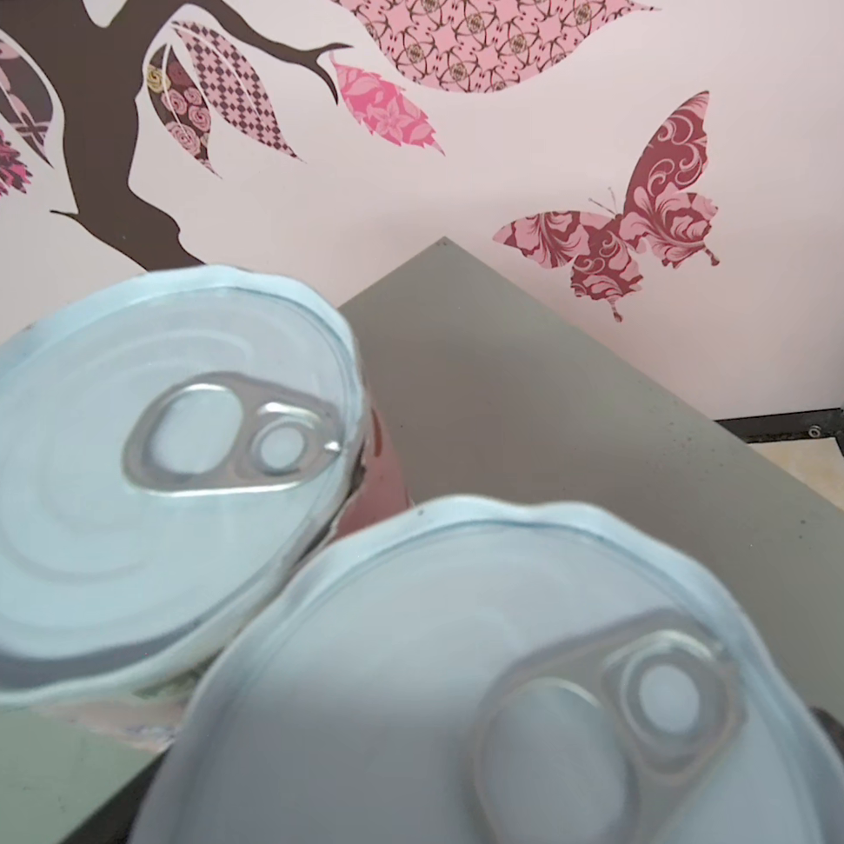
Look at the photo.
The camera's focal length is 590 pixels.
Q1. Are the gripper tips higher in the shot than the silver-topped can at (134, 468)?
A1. No.

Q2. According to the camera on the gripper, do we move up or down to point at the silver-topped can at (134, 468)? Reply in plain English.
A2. It's up.

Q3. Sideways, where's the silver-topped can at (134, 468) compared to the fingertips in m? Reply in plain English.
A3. Roughly 0.057m left for the silver-topped can at (134, 468).

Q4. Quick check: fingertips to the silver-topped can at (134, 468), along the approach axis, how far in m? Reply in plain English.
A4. 0.017m from the fingertips.

